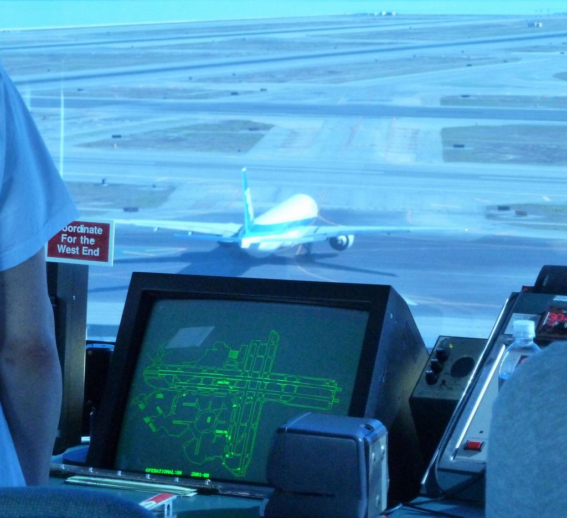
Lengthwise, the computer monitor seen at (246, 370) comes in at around 0.58 m.
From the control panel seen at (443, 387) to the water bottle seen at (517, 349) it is 0.17 m.
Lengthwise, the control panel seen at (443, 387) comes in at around 0.23 m.
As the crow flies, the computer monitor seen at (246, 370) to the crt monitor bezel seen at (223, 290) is 0.15 m.
